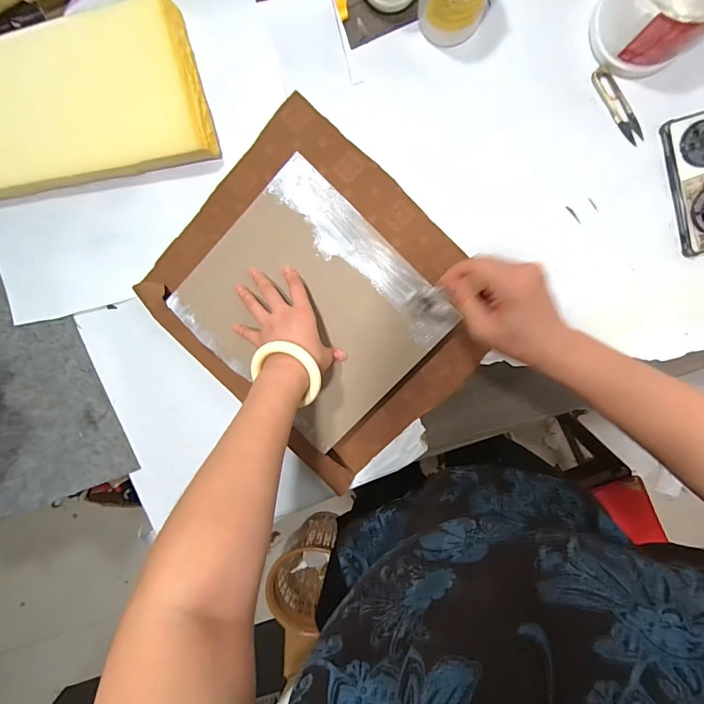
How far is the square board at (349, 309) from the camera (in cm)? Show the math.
Endpoints: (231, 227), (393, 389)
Actual size ≈ 30.3 cm
Size in the image = √((393 − 231)² + (389 − 227)²) = 229 px
Focal length ≈ 410 px
Depth = focal length × actual size ÷ size in the image = 410 × 30.3 ÷ 229 = 54.2 cm
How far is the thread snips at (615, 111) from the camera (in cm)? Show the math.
Endpoints: (594, 71), (637, 144)
Actual size ≈ 10.6 cm
Size in the image = √((637 − 594)² + (144 − 71)²) = 85 px
Depth = focal length × actual size ÷ size in the image = 410 × 10.6 ÷ 85 = 51.1 cm
